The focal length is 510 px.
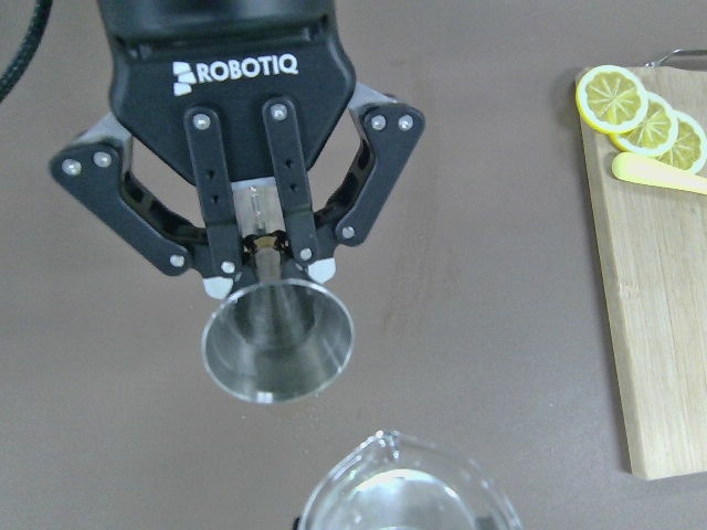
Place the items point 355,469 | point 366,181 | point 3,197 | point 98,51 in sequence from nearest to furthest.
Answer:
1. point 355,469
2. point 366,181
3. point 3,197
4. point 98,51

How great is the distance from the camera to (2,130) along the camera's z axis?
0.369 meters

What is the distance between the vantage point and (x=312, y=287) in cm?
16.1

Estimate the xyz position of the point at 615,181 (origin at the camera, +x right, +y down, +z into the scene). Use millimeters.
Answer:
(210, -66, 410)

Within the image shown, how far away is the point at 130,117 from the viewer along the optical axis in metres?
0.152

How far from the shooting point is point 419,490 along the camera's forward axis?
132mm

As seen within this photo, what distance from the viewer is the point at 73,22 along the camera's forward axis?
386 mm

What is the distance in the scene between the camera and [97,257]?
366 millimetres

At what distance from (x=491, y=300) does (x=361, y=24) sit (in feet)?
0.812

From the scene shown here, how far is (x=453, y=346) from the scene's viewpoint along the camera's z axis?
394mm

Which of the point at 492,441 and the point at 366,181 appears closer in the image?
the point at 366,181

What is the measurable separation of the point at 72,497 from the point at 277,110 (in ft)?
1.069

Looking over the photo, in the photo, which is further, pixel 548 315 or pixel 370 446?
pixel 548 315

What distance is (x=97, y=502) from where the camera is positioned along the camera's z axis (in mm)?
346

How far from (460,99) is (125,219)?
0.326 m

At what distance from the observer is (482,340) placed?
1.303ft

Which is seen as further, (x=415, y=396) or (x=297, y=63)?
(x=415, y=396)

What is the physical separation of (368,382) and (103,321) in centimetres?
19.5

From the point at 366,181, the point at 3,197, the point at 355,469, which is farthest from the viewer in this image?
the point at 3,197

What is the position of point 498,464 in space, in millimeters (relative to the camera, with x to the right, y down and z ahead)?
(109, 152, 386)

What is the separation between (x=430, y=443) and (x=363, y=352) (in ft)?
0.274

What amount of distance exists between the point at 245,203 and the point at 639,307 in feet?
1.142

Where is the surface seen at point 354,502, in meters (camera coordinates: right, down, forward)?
(0.000, 0.061, 0.131)
